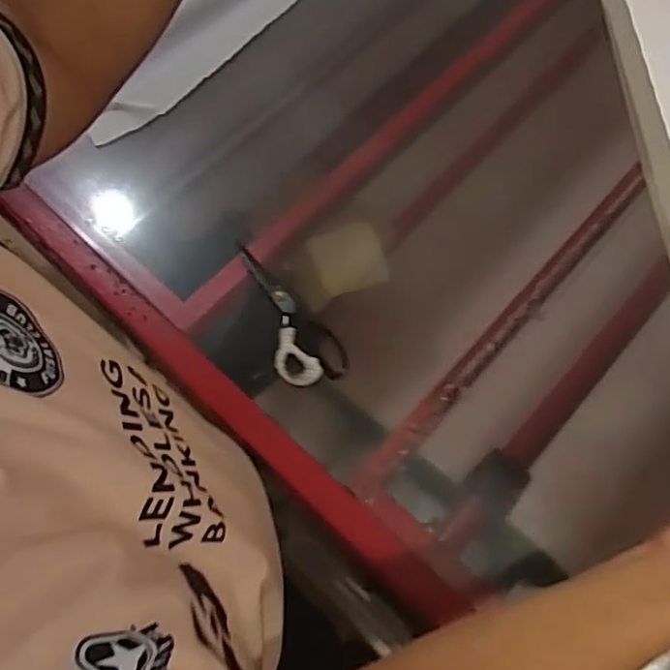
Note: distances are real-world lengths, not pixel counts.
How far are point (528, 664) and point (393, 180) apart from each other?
3.048ft

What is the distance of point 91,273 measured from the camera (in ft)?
2.565

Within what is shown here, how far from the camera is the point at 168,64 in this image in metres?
0.921

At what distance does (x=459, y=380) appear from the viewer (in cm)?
71.3

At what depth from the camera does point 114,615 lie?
26.0 cm

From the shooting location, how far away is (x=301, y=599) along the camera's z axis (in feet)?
4.081

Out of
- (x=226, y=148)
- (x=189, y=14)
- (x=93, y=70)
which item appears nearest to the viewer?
(x=93, y=70)

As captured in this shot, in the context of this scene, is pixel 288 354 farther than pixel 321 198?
No

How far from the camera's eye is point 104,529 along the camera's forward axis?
0.287 m

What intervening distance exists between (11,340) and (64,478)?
0.075m

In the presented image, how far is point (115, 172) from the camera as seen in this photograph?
1136mm

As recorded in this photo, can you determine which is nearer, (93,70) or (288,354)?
(93,70)

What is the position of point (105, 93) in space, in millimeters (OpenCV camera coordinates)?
(-163, -171, 419)

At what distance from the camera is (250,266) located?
0.779 metres

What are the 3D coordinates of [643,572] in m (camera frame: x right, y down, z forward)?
(0.220, 0.170, 0.423)

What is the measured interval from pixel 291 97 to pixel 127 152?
338 mm

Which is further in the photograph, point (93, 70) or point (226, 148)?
point (226, 148)

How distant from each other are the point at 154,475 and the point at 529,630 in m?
0.260

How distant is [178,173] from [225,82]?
197 mm

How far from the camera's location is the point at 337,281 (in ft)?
3.735

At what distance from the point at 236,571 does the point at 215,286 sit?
44.0 cm

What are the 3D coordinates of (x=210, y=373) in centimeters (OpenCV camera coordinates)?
(-15.0, 4.6, 71.4)

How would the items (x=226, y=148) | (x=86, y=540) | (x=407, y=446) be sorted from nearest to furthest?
(x=86, y=540), (x=407, y=446), (x=226, y=148)
